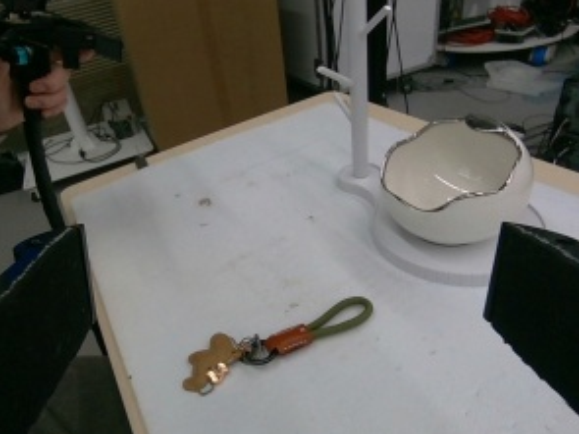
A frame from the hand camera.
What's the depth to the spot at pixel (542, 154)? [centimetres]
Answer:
169.2
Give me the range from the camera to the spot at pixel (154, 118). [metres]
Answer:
2.012
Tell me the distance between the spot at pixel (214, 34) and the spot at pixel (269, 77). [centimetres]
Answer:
35.9
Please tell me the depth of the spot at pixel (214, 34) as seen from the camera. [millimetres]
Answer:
1952
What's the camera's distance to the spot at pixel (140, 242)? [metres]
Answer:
0.524
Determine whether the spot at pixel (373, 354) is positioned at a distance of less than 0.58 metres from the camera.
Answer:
yes
